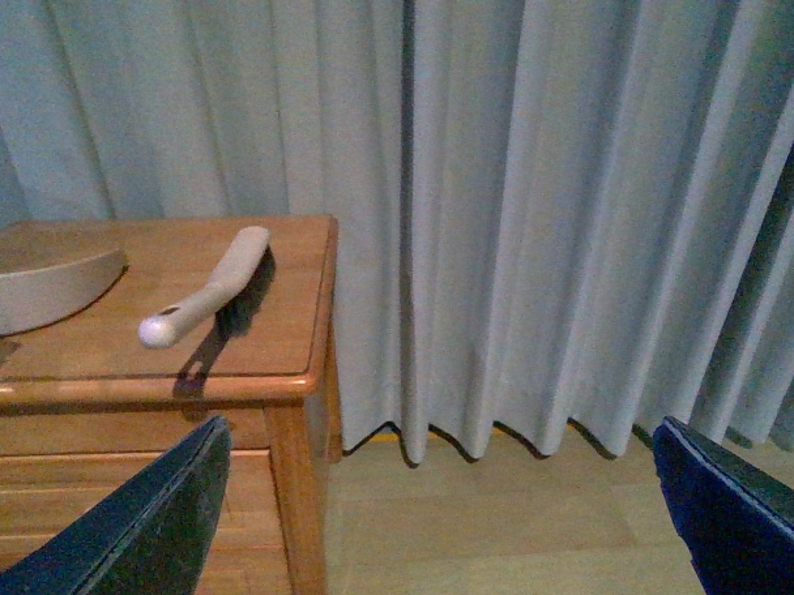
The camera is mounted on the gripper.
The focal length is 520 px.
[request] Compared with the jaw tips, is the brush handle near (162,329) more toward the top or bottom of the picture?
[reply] Top.
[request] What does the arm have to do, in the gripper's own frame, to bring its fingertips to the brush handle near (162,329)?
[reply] 16.5 cm left; 11.1 cm down; 22.1 cm forward.
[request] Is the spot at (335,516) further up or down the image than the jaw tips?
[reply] Down.
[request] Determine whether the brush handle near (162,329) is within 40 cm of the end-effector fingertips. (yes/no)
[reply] Yes.
